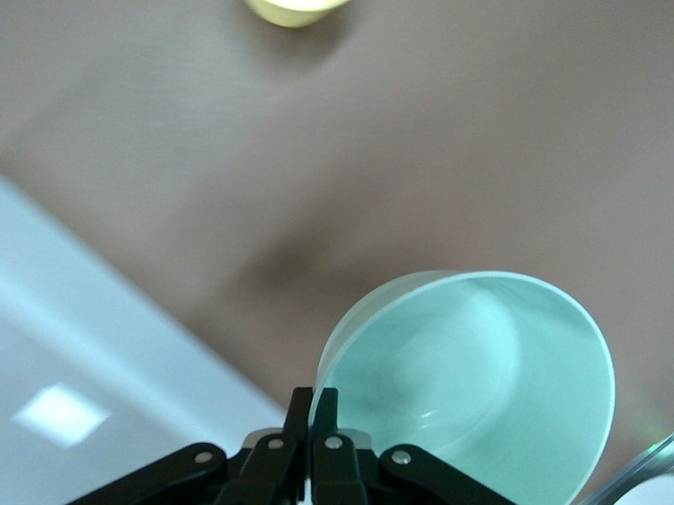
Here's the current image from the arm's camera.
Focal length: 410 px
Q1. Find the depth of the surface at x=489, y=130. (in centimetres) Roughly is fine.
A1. About 31 cm from the camera.

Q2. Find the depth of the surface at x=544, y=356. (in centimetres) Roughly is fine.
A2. About 18 cm from the camera.

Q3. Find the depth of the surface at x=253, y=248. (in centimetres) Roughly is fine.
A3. About 30 cm from the camera.

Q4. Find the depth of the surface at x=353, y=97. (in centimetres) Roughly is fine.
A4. About 28 cm from the camera.

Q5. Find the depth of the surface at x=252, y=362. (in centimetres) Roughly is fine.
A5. About 33 cm from the camera.

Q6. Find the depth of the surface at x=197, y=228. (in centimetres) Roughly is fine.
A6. About 29 cm from the camera.

